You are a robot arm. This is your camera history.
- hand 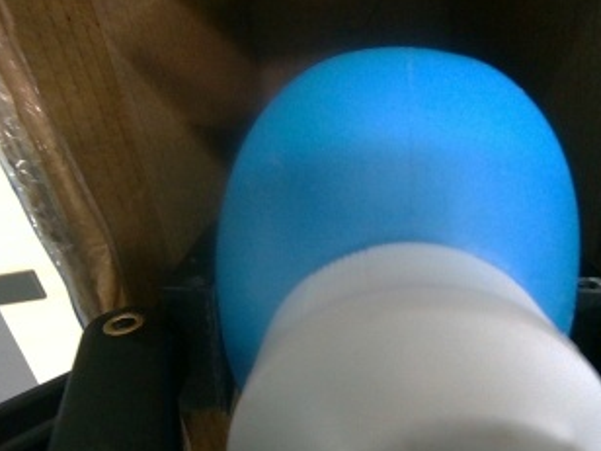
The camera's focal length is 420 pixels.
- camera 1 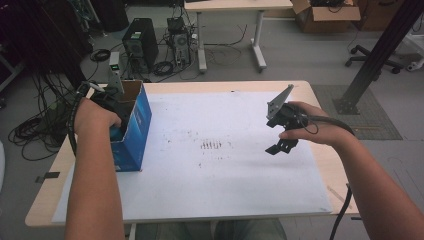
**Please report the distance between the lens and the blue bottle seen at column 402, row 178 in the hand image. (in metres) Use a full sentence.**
The picture puts the blue bottle seen at column 402, row 178 in the hand image at a depth of 0.075 m.

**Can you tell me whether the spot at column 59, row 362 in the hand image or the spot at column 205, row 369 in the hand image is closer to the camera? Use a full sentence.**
Comparing the spot at column 59, row 362 in the hand image and the spot at column 205, row 369 in the hand image, the smaller distance from the camera belongs to the spot at column 205, row 369 in the hand image.

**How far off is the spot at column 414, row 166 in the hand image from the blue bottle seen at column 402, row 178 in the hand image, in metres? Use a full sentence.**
Between the blue bottle seen at column 402, row 178 in the hand image and the spot at column 414, row 166 in the hand image, the distance is 0.003 m.

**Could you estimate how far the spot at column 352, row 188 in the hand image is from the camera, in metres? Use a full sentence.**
By my estimate, the spot at column 352, row 188 in the hand image is 0.076 m from the camera.

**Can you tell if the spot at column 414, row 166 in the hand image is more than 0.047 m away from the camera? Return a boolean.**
True

